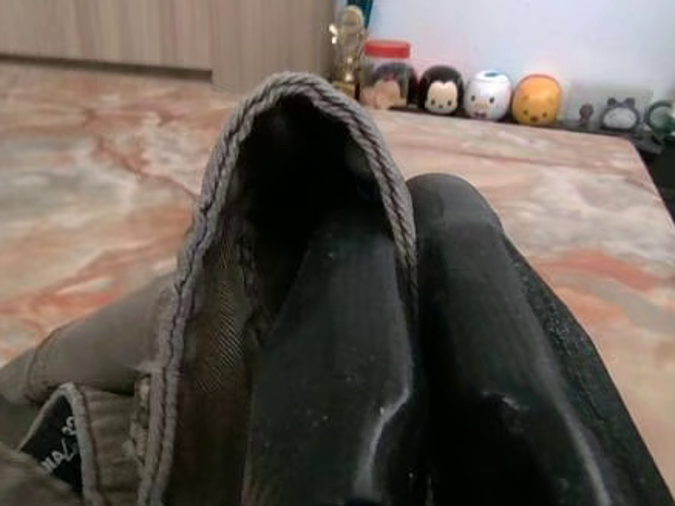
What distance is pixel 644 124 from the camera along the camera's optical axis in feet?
4.558

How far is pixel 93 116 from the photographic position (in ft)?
2.280

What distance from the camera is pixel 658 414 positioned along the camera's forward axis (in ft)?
0.896

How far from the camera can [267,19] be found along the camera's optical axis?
1151mm

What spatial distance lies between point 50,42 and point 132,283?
0.918 meters

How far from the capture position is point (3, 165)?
1.761ft

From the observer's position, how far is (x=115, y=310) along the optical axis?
5.26 inches

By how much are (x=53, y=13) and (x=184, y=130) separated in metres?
0.594

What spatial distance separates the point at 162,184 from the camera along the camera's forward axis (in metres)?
0.509

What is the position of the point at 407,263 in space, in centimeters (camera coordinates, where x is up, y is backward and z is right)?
(-0.1, -6.9, 0.7)

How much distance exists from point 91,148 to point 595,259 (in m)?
0.458

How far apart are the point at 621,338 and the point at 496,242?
296mm

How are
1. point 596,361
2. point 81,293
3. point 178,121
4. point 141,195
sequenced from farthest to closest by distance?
point 178,121 → point 141,195 → point 81,293 → point 596,361

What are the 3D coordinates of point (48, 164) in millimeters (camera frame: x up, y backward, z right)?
(81, -545, -263)

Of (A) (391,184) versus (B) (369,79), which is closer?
(A) (391,184)

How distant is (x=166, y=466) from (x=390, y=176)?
49 millimetres

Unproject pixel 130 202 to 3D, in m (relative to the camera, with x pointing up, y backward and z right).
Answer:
(0.040, -0.470, -0.162)

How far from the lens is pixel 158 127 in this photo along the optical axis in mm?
663

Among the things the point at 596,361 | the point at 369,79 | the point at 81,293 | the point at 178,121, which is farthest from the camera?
the point at 369,79

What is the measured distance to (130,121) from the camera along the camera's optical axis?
2.228ft

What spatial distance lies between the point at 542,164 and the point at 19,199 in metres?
0.470

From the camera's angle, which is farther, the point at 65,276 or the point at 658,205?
the point at 658,205

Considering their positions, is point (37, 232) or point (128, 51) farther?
point (128, 51)
